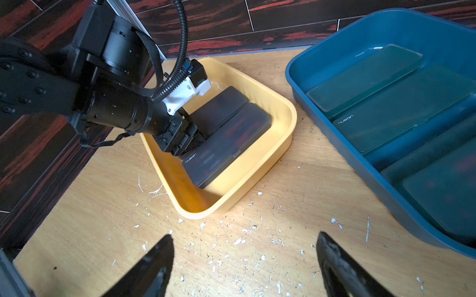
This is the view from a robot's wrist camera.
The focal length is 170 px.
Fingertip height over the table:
18.8 centimeters.
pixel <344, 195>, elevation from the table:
0.0 centimeters.
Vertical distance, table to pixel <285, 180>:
0.0 centimeters.
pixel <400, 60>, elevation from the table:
3.1 centimeters.
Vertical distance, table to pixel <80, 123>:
20.3 centimeters.
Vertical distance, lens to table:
29.1 centimeters.
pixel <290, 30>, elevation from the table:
2.9 centimeters.
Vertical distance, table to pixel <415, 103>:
3.1 centimeters.
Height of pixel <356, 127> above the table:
3.1 centimeters.
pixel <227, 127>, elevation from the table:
3.1 centimeters.
